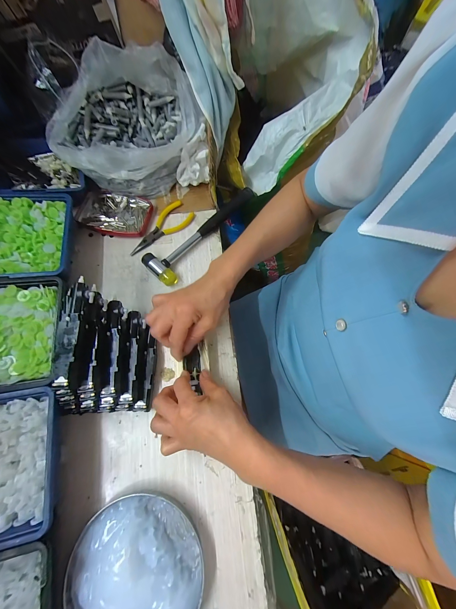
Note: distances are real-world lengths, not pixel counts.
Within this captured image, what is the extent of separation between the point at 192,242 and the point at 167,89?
0.907 feet

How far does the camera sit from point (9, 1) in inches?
13.89

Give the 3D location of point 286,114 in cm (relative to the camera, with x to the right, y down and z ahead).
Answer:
(9.8, -32.1, 39.1)

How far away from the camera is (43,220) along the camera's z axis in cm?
35.5

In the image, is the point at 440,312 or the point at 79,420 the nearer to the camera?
the point at 440,312

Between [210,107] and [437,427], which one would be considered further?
[210,107]

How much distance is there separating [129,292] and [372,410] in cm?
35.2

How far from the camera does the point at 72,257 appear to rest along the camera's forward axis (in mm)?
402

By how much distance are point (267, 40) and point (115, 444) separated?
0.831 m

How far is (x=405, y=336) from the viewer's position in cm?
18.9

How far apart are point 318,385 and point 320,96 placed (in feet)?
1.506

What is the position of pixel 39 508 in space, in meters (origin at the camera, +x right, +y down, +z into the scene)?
(-0.199, 0.215, 0.244)

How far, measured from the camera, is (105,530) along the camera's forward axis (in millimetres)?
260

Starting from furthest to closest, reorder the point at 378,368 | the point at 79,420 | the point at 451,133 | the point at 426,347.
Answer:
the point at 79,420 > the point at 378,368 > the point at 426,347 > the point at 451,133

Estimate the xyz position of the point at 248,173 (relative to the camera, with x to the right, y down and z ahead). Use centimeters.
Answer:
(4.1, -26.1, 45.9)

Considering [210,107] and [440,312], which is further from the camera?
[210,107]

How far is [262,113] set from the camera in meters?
0.658

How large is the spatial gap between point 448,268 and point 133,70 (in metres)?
0.512

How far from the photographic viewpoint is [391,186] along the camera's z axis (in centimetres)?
18.1

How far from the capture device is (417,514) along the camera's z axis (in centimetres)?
21.3

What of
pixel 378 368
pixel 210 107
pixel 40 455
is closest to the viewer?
pixel 378 368

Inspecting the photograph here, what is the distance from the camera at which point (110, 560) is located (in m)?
0.243

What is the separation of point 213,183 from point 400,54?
152.4cm
